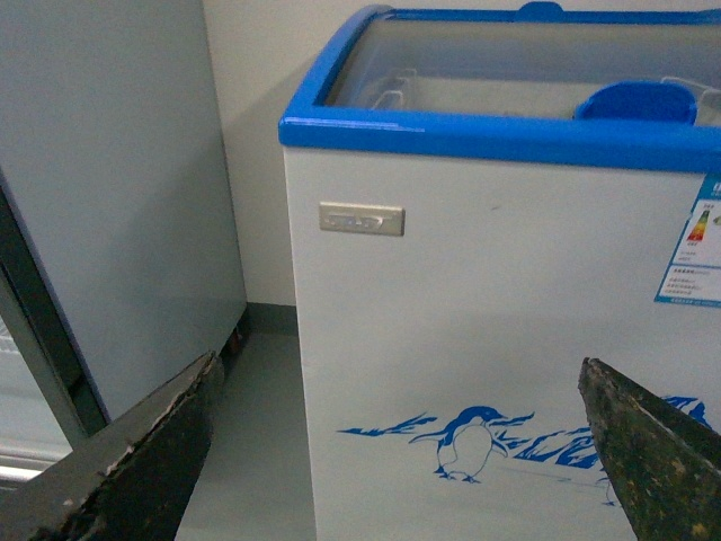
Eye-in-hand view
(1) Under 55 centimeters from my fingertips to the fridge seen at (507,317)? Return a boolean.
Solution: True
